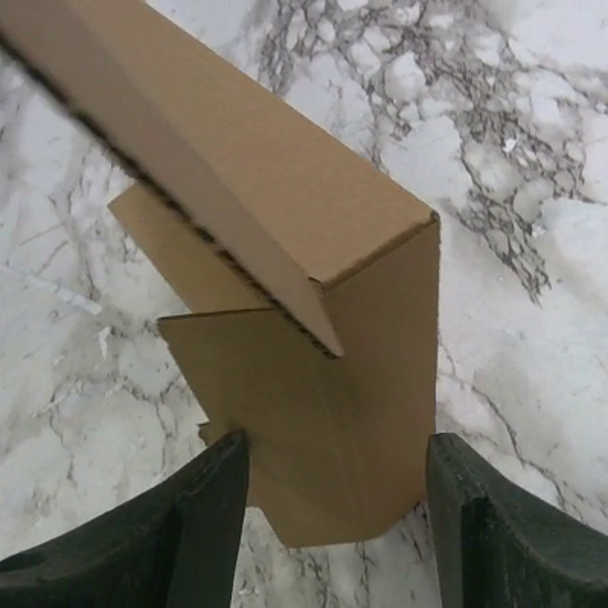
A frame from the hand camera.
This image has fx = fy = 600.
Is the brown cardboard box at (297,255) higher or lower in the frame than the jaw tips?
higher
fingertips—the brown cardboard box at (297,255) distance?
5.3 cm
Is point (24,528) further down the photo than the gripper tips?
yes
